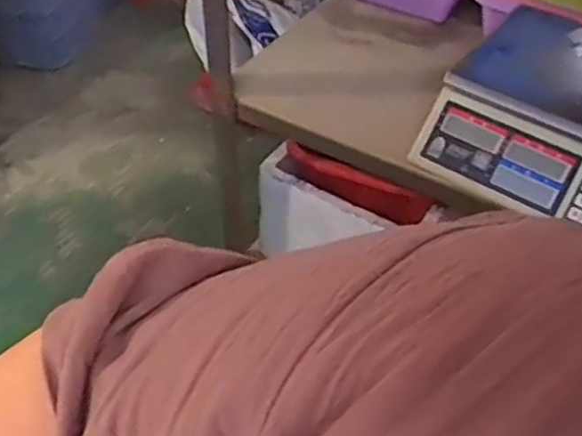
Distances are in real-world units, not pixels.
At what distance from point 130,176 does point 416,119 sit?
0.903 metres

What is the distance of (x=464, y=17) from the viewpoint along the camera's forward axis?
1.054 m

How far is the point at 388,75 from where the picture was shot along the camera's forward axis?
3.601 feet

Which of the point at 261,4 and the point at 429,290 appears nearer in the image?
the point at 429,290

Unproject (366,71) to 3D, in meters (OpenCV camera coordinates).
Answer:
(0.119, -0.232, 1.097)

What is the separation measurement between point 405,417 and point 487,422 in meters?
0.019

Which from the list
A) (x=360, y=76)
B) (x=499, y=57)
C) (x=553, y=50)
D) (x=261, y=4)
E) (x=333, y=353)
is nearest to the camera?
(x=333, y=353)

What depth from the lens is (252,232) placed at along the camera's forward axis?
3.896ft

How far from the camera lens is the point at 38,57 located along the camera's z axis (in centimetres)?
187.3

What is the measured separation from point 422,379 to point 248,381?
0.052 m

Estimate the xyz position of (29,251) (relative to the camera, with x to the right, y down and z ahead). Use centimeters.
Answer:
(-54.1, 6.9, 149.2)

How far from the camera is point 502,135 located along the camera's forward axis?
810 mm

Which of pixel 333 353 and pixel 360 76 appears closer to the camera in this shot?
pixel 333 353

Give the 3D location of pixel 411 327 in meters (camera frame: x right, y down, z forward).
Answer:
(0.031, 0.029, 0.181)

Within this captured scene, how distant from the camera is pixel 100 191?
1623 millimetres

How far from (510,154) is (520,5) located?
0.304 m

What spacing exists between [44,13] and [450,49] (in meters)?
1.170

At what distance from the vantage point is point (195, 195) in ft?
5.149

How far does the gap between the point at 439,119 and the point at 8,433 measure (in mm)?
668

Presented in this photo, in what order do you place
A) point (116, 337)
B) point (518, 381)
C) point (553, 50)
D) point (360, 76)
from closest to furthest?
1. point (518, 381)
2. point (116, 337)
3. point (553, 50)
4. point (360, 76)

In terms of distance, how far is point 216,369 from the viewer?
8.48 inches

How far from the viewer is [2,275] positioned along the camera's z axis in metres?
1.451

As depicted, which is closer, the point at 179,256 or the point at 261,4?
the point at 179,256
